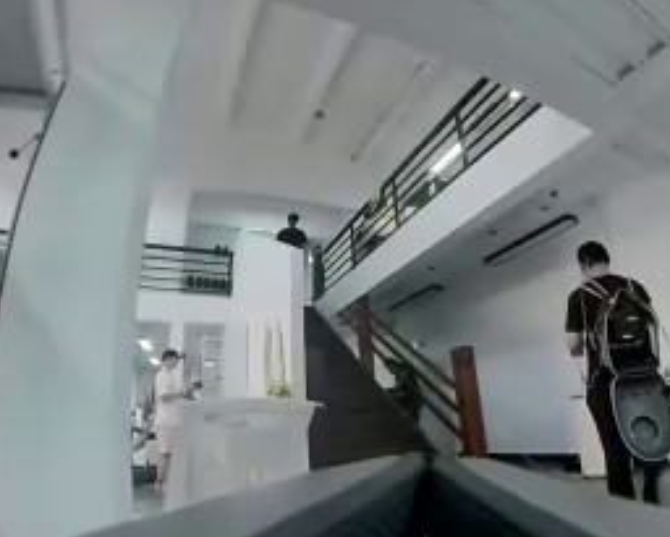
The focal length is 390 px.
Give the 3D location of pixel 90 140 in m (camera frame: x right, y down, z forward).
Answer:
(-0.501, -0.253, 0.748)

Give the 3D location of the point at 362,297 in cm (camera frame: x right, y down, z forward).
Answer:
(36.3, 39.0, 533.0)

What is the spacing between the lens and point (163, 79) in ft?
2.81

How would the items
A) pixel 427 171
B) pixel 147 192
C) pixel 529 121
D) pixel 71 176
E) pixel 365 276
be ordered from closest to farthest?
pixel 71 176 → pixel 147 192 → pixel 529 121 → pixel 427 171 → pixel 365 276

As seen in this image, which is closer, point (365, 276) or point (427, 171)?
point (427, 171)

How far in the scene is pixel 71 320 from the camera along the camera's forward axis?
0.64 meters

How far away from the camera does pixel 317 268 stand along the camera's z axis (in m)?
6.75

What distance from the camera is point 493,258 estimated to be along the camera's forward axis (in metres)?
4.10

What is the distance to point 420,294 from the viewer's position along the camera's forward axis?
5424 millimetres

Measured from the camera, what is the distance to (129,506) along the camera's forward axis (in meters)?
0.67

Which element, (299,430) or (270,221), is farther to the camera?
(270,221)

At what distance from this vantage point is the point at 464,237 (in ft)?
12.23

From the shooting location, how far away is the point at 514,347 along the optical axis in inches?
163.09

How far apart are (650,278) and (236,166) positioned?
5752 millimetres

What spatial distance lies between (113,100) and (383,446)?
11.379ft

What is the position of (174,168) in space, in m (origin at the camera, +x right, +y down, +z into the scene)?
(-2.569, -1.547, 6.154)

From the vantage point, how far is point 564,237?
3613 mm

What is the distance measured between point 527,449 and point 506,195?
9.645 feet

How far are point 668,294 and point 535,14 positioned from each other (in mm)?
2569

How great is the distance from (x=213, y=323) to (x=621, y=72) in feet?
18.99

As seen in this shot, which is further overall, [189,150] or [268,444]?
[189,150]

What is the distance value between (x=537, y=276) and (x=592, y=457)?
1.95 meters

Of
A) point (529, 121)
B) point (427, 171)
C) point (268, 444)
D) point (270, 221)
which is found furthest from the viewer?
point (270, 221)
